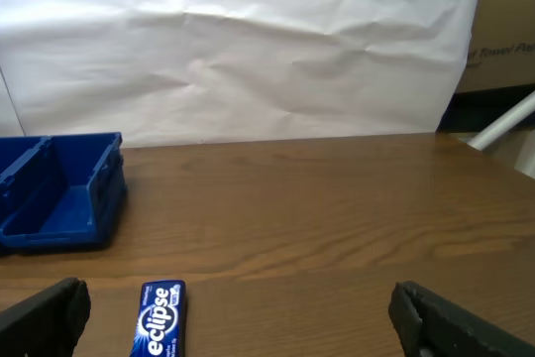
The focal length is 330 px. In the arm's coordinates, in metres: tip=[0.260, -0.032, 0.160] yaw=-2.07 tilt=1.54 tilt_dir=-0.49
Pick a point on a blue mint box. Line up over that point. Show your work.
Blue mint box: pixel (160, 331)
Where the gripper would land: below the picture
Error right in the picture ≈ -0.068 m
Error up in the picture ≈ 0.086 m
Picture right, in the arm's axes = (cos(yaw), sin(yaw)) = (cos(-2.07), sin(-2.07)) = (-0.479, -0.878)
Picture up, in the arm's axes = (-sin(yaw), cos(yaw)) = (0.878, -0.479)
Move = error right × picture right + error up × picture up = -0.068 × (-0.479, -0.878) + 0.086 × (0.878, -0.479) = (0.108, 0.019) m
Target = tip + move = (0.260, -0.032) + (0.108, 0.019) = (0.368, -0.013) m
Length of the move = √(0.108² + 0.019²) = 0.110 m
Already lined up (within 0.02 m)? 0.110 ≥ 0.02, so no
